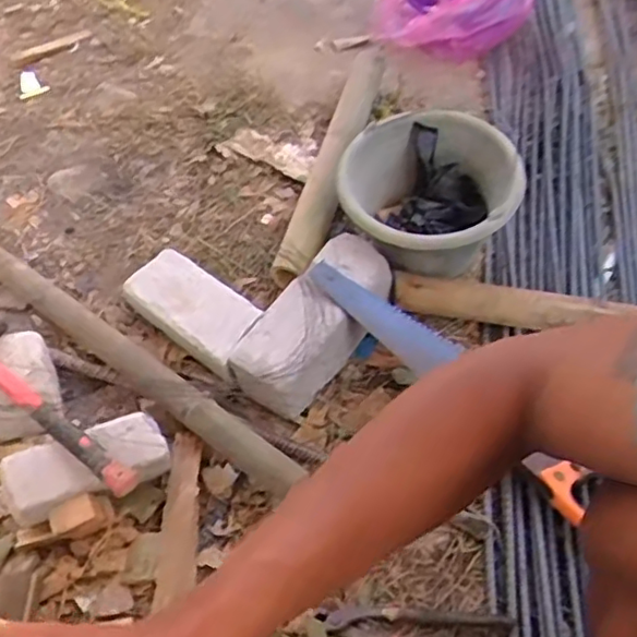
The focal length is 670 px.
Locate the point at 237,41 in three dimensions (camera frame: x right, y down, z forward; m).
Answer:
(-0.177, -0.601, 1.459)

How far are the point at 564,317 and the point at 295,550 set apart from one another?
71.8 cm

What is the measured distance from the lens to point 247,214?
3.740ft

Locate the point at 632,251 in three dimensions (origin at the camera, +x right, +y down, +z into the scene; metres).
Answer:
(0.528, -0.113, 1.129)

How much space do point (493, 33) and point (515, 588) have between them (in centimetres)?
105.8

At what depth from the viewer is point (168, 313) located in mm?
950

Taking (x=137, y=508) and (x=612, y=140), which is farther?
(x=612, y=140)

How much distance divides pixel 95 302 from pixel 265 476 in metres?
0.410

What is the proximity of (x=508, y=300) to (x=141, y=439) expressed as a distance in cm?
54.5

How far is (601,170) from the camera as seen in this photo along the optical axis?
4.086 ft

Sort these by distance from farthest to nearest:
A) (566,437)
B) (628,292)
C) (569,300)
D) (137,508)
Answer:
(628,292) → (569,300) → (137,508) → (566,437)

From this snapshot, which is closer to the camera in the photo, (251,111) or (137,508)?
(137,508)

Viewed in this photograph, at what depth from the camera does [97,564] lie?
799 mm

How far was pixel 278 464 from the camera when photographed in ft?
2.699

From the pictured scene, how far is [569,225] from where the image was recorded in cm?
116.3

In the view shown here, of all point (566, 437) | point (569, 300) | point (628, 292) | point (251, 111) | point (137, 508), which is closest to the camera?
point (566, 437)

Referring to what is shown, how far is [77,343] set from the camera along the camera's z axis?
975 millimetres

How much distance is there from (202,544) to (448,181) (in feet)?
2.145

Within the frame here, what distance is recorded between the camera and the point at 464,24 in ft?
4.381

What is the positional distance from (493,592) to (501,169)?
1.985 ft

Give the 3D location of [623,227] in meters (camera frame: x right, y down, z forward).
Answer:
(0.521, -0.156, 1.147)

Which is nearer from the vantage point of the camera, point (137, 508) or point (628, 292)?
point (137, 508)

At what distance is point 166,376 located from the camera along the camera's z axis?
2.960 feet
